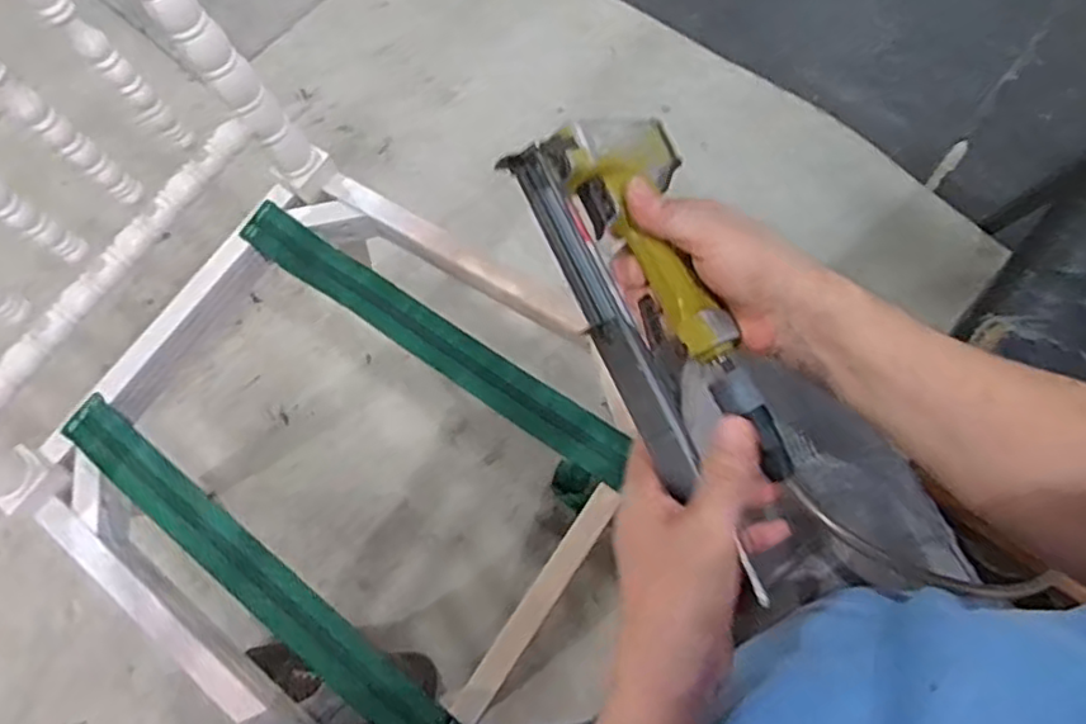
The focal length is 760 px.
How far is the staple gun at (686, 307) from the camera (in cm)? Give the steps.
Edge pixels: (595, 120), (776, 481)
Real size ≈ 24.4 cm
Apparent size = √((776 − 595)² + (481 − 120)²) = 404 px
Depth = focal length × real size ÷ apparent size = 760 × 24.4 ÷ 404 = 45.9 cm
